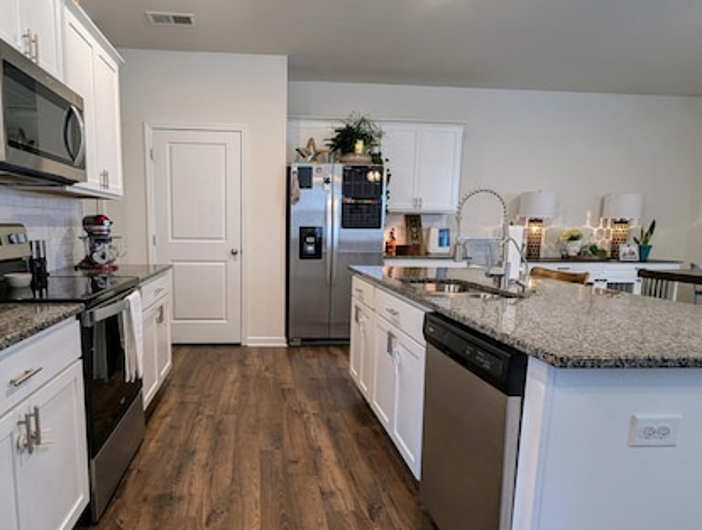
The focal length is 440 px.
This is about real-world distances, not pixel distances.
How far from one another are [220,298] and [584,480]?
138 inches

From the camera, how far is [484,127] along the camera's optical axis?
545 centimetres

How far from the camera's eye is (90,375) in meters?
1.55

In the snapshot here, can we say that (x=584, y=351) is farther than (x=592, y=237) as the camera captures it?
No

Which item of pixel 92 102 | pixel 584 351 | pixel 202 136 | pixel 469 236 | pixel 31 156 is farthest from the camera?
pixel 469 236

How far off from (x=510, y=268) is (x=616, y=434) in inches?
42.2

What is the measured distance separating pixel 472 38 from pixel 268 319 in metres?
3.04

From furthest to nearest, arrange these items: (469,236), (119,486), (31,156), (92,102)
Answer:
1. (469,236)
2. (92,102)
3. (119,486)
4. (31,156)

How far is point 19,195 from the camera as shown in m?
2.14

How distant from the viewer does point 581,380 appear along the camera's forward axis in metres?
1.17

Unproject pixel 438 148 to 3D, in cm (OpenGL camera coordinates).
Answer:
(89, 123, -494)

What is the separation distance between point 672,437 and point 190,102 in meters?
4.07

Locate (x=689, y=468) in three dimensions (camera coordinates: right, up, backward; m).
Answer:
(0.86, -0.53, -1.25)

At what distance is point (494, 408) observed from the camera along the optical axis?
4.21ft

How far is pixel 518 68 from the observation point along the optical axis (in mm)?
4742

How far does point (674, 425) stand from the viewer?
1.23 m

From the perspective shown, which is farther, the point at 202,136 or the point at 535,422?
the point at 202,136

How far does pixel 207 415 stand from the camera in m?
2.62

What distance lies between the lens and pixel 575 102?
5681 mm

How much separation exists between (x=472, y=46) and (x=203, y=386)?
364cm

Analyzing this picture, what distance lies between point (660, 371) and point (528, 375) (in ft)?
0.99

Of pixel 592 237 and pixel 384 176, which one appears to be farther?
pixel 592 237

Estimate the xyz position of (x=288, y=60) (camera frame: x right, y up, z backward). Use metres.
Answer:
(-0.63, 1.93, -4.21)
